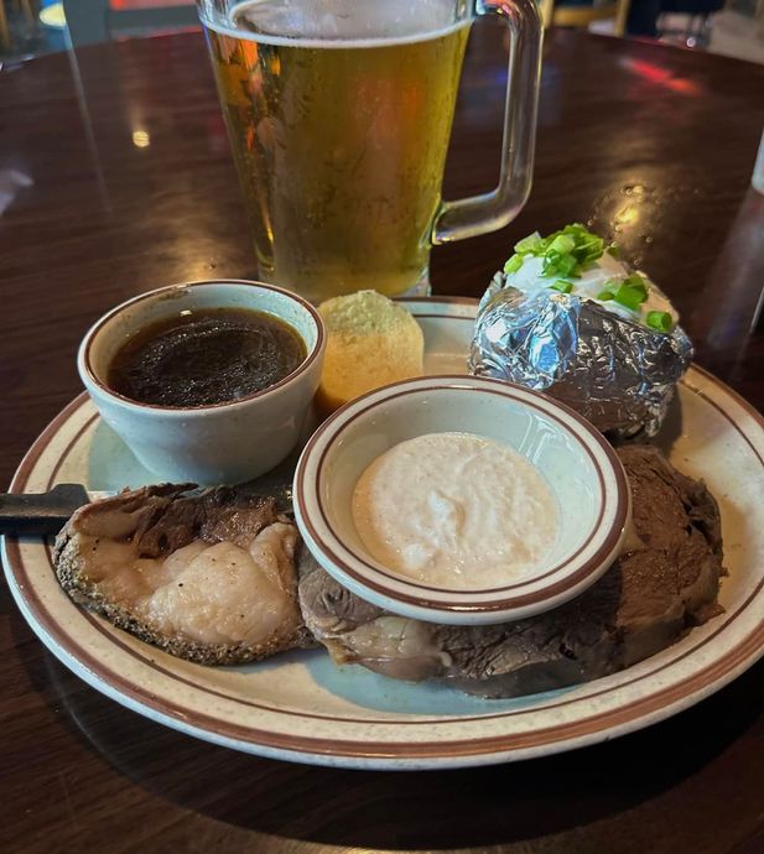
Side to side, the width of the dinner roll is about 0.055 m.
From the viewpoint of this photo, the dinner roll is 0.514 m away.
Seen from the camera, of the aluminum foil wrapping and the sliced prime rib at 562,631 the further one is the aluminum foil wrapping.
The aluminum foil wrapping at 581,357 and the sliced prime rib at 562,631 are 0.134 m apart.
